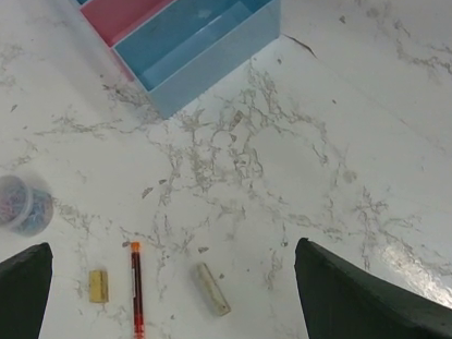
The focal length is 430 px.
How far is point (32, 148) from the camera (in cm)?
53.4
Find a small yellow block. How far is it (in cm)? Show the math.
Pixel: (98, 276)
Opposite edges: (99, 270), (99, 302)
Size in the image = 302 − 270 = 32 px
Physical size ≈ 3.2 cm
Depth = focal length × physical size / size in the image = 430 × 3.2 / 32 = 43.0 cm
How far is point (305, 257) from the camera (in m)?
0.137
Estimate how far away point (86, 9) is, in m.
0.485
